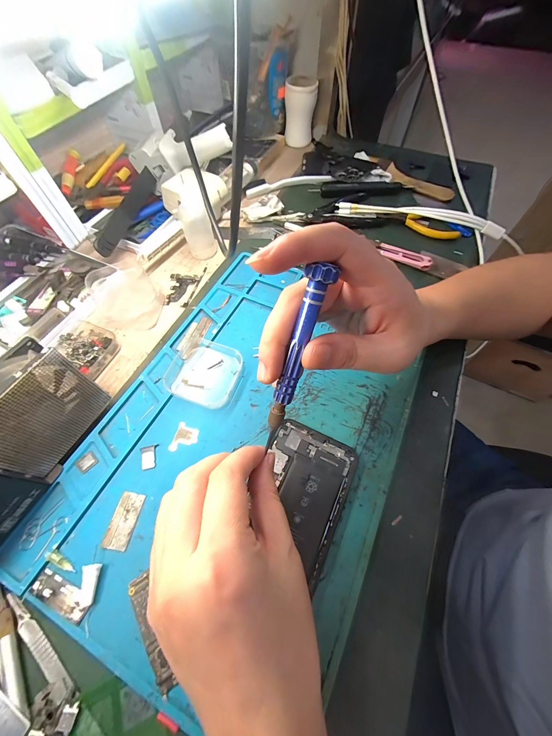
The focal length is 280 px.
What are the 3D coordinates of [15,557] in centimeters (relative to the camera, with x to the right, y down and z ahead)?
(-18.9, 13.8, 20.0)

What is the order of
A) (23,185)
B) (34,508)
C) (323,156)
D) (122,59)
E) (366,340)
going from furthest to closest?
(323,156) > (122,59) > (23,185) > (34,508) > (366,340)

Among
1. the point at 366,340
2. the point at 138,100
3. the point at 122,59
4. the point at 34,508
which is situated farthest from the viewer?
the point at 138,100

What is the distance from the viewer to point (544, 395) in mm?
966

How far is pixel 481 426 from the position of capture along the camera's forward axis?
3.295 ft

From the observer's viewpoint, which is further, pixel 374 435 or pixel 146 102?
pixel 146 102

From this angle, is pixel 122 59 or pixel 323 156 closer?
pixel 122 59

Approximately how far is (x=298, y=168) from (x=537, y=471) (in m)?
0.651

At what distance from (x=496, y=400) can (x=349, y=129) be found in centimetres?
104.0

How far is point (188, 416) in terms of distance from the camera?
254 millimetres

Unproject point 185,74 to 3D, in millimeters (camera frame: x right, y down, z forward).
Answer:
(-165, -534, 503)

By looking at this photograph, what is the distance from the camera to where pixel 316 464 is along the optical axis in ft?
0.751

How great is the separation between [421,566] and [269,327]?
0.201 meters

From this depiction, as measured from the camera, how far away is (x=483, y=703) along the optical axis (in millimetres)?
240

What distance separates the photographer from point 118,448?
9.43 inches

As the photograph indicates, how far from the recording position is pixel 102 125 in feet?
1.429

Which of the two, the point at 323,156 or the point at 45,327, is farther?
the point at 323,156

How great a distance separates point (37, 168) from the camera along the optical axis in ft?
0.995

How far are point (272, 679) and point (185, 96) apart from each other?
2.599 ft

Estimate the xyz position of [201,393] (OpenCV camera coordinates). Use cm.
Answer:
(-7.1, 2.4, 26.3)

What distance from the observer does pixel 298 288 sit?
152 millimetres

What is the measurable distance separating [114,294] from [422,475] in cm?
36.3

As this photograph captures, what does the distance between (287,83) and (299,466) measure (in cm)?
57.3
